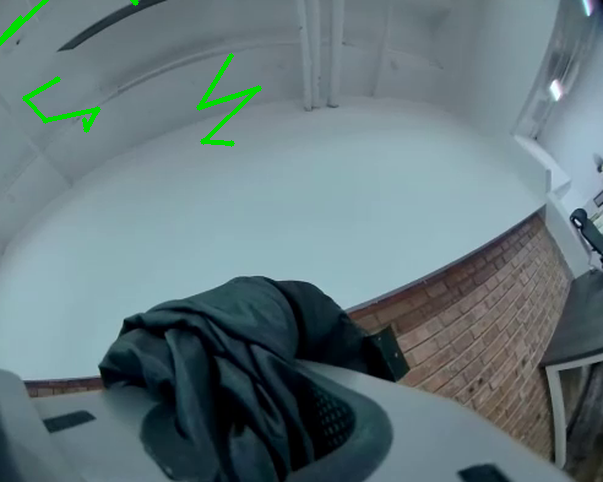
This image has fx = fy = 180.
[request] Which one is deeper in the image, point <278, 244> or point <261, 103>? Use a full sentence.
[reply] Of point <261, 103> and point <278, 244>, the camera is farther from point <261, 103>.
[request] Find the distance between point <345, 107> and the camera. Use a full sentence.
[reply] The estimated depth of point <345, 107> from the camera is 131.4 centimetres.
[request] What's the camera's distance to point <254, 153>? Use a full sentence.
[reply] Seen from the camera, point <254, 153> lies at a depth of 87.6 centimetres.
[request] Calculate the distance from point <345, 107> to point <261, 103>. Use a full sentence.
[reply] Going straight from point <345, 107> to point <261, 103> covers 65.2 centimetres.
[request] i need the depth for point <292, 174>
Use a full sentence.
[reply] Seen from the camera, point <292, 174> lies at a depth of 77.7 centimetres.
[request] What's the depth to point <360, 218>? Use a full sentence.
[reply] Relative to the camera, point <360, 218> sits at a depth of 64.9 centimetres.
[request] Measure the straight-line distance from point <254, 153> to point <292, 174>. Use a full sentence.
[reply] The direct distance between point <254, 153> and point <292, 174> works out to 26.6 centimetres.
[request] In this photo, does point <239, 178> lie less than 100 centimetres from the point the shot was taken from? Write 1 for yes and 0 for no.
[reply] 1
